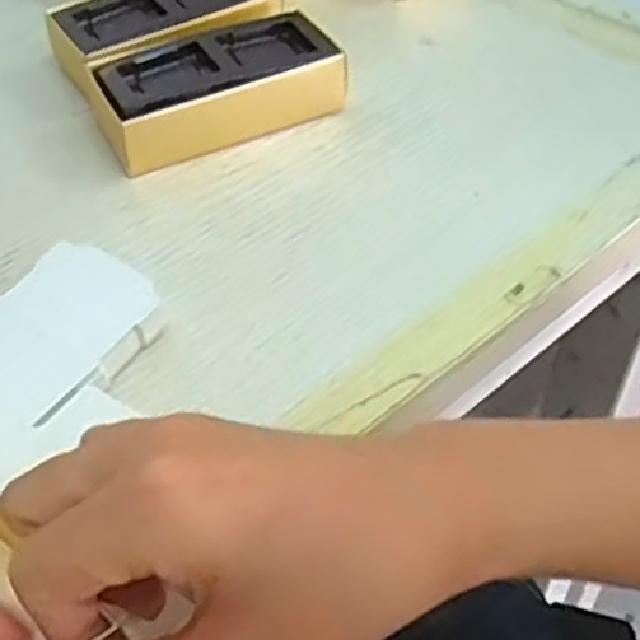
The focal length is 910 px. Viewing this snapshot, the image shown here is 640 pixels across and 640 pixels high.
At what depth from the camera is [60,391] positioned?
1.011 ft

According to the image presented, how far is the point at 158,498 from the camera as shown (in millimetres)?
202

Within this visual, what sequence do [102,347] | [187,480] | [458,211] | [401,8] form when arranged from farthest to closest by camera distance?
[401,8], [458,211], [102,347], [187,480]

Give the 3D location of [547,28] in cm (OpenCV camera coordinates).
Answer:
(12.4, -15.9, 49.1)

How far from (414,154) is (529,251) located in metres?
0.08

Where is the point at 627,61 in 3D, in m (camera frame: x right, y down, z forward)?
(0.162, -0.136, 0.477)

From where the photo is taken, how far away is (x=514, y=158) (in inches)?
16.38

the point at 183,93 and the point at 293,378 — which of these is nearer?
the point at 293,378

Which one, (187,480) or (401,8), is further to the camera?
(401,8)

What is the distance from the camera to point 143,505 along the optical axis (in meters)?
0.20

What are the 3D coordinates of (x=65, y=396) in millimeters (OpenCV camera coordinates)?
(-86, 26, 307)

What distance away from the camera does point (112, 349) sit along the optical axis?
1.051ft

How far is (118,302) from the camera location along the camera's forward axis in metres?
0.33

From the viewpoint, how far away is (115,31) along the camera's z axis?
17.90 inches

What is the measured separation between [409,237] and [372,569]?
188mm

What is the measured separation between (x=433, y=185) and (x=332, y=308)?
0.09 metres

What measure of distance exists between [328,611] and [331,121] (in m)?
0.28

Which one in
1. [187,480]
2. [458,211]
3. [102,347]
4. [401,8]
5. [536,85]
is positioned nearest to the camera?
[187,480]

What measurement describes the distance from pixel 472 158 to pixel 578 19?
0.14 meters

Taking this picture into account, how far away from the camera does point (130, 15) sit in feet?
1.51

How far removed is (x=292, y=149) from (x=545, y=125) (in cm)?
12.2

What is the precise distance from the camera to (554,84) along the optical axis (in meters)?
0.46
